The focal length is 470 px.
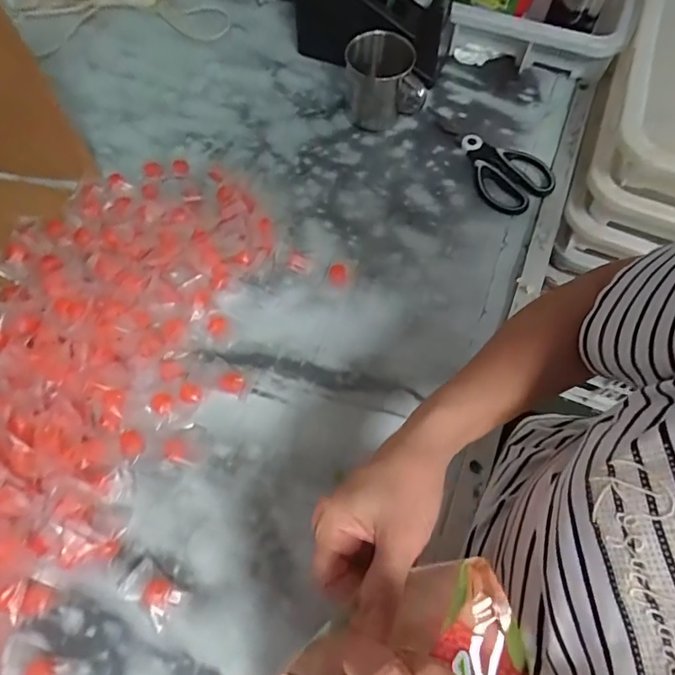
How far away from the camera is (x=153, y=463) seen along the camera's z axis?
43.1 centimetres

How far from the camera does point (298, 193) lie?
57.2cm

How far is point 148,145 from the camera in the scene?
2.024ft

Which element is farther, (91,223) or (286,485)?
(91,223)

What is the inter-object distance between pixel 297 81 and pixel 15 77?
333 millimetres

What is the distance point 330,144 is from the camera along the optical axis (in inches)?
23.92

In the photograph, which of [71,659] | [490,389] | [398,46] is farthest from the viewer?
[398,46]

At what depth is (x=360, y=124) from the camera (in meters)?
0.61

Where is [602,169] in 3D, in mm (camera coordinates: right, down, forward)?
(309, -196, 553)

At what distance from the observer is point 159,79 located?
65.0 cm

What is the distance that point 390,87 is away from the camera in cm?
57.8

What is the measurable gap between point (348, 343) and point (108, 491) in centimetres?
25.5

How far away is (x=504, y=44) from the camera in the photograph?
63.0 centimetres

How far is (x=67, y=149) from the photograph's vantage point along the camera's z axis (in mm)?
553

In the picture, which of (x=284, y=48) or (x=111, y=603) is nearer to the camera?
(x=111, y=603)

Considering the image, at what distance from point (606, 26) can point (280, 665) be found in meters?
0.82

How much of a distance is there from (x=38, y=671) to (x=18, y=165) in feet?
1.73

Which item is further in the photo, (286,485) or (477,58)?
(477,58)

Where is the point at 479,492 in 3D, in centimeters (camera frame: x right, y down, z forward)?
(12.5, 13.6, 41.6)

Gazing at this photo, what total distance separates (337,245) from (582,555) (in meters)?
0.38

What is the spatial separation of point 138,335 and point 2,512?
179mm

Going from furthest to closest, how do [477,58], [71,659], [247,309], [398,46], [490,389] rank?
[477,58] → [398,46] → [247,309] → [71,659] → [490,389]

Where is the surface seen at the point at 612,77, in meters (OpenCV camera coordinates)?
(0.359, -0.340, 0.618)
